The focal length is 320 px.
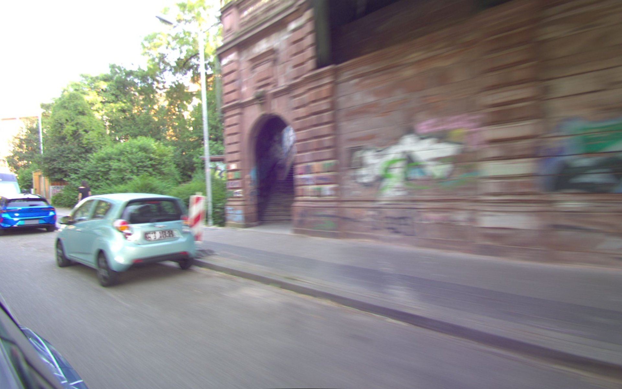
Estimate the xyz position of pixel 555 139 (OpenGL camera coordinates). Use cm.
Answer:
(412, 86, -535)

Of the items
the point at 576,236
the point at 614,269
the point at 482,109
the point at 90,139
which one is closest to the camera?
the point at 614,269

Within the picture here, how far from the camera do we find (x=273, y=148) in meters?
15.9

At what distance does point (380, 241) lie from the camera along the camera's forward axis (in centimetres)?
749

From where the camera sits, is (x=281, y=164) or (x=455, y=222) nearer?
(x=455, y=222)

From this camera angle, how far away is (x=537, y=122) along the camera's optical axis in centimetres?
540

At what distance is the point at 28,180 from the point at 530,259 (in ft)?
142

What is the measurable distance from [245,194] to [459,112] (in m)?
7.24

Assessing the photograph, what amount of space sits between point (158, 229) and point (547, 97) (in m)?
6.90

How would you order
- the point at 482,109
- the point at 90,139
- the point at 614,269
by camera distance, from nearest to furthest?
the point at 614,269 → the point at 482,109 → the point at 90,139

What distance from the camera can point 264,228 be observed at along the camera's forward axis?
11.4 meters

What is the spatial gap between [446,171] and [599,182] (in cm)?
231

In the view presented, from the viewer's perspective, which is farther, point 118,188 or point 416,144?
point 118,188

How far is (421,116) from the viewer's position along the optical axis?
6845 mm

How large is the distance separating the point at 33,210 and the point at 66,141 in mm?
12744

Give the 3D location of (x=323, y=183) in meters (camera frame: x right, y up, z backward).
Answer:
(0.46, 0.24, -8.48)

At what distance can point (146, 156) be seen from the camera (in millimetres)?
20071

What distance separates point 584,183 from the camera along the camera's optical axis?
16.9 feet

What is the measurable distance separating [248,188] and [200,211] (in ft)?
13.0

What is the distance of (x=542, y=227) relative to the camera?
5324 mm

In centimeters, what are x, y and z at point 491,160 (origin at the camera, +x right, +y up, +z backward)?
(336, 57, -587)

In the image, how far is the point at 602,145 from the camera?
4.97m

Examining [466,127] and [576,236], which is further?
[466,127]
